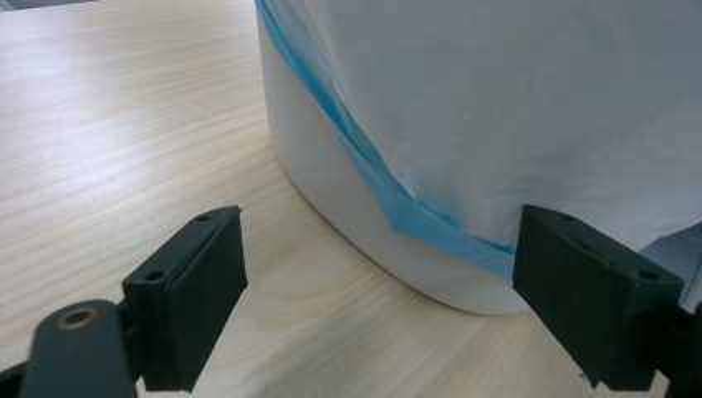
Prompt: What is the true 3D distance from the spot at [293, 169] to the blue hem @ [389, 194], in centimetres? No need to be exact. Number only.
Response: 7

Prompt: Estimate the camera's range to the blue hem @ [389, 194]. (Unit: centimetres) No need to be exact. Number only.
Response: 13

Prompt: delta depth the spot at [361, 145] vs the spot at [550, 143], in centimetres? No need to be exact. Number only.
Response: 5

Prompt: Estimate depth: the spot at [502, 118]. (Unit: centimetres) No need to be exact. Number only.
Response: 8

